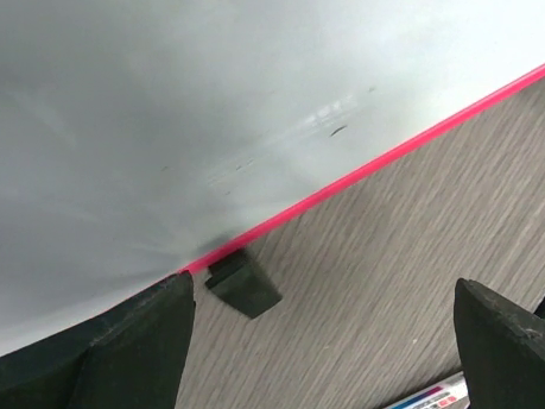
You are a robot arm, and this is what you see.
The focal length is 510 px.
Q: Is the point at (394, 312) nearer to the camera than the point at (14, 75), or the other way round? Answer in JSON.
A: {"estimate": "point at (14, 75)"}
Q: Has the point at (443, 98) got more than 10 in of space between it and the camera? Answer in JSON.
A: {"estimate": false}
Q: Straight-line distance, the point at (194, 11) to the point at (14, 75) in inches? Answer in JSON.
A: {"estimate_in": 2.1}
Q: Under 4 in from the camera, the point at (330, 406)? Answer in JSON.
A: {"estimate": false}
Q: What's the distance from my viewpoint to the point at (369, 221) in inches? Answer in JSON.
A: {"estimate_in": 7.6}
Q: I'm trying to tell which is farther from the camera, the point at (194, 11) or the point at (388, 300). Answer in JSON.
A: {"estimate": "point at (388, 300)"}
